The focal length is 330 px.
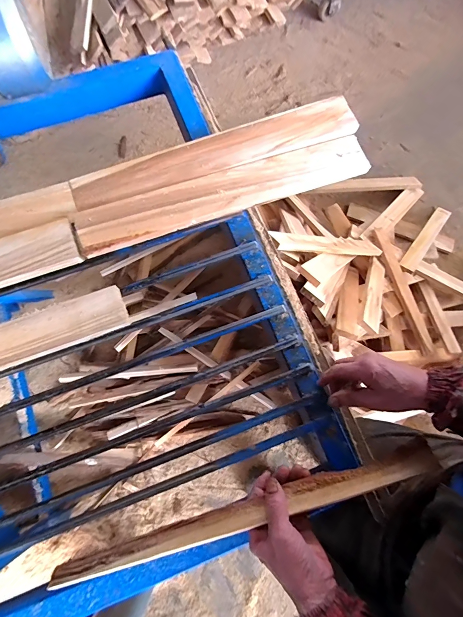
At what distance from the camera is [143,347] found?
49.85 inches

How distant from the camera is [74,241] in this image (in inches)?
20.32

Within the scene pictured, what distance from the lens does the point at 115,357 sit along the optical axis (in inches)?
49.70

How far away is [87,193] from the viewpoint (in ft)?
1.806

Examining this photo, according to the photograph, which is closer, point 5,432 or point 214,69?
point 5,432

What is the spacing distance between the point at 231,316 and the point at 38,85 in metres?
0.972

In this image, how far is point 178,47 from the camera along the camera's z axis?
139.8 cm

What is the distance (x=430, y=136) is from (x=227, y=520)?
1.899m

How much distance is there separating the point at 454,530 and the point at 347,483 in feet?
0.487

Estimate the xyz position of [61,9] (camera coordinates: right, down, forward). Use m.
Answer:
(-0.677, -1.187, 1.313)

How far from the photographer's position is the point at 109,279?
4.636 ft

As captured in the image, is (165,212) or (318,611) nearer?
(318,611)

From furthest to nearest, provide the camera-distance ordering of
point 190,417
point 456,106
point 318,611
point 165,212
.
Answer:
1. point 456,106
2. point 190,417
3. point 165,212
4. point 318,611

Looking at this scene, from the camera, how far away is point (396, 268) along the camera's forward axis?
1.307 metres

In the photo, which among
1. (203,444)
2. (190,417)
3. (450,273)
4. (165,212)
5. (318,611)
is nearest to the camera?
(318,611)

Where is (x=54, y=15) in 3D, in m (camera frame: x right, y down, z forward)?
(-0.713, -1.181, 1.333)

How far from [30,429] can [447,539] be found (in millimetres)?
1272

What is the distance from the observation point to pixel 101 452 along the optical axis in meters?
1.215

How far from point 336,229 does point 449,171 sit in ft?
2.369

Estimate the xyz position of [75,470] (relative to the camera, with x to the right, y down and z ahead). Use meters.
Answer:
(-0.561, 0.580, 1.163)

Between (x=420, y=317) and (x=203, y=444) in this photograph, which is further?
(x=420, y=317)

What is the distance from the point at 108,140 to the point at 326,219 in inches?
45.26

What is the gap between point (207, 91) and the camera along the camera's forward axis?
1.694 m
